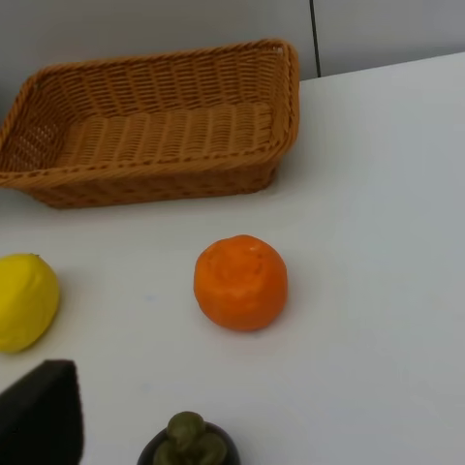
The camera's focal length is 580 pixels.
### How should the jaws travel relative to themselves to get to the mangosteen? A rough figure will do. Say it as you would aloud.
Left five centimetres, down sixteen centimetres, forward seventeen centimetres

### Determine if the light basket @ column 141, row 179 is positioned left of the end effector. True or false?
True

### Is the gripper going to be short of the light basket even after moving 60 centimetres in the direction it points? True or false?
False

